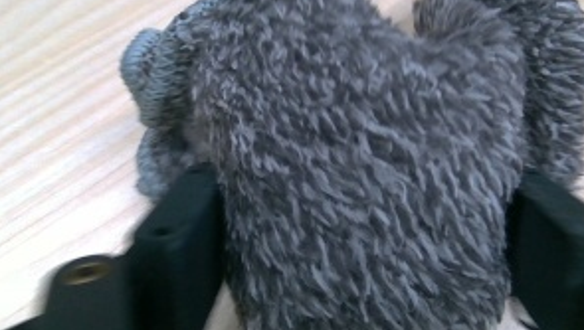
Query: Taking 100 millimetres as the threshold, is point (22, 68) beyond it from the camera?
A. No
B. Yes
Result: B
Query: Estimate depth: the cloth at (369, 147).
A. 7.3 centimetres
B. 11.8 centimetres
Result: A
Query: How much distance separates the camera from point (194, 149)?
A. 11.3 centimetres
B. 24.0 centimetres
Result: A
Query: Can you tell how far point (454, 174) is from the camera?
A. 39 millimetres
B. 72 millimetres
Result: B
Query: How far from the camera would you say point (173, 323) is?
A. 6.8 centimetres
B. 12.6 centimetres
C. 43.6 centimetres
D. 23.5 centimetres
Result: A
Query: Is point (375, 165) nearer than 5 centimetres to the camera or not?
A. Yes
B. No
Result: B
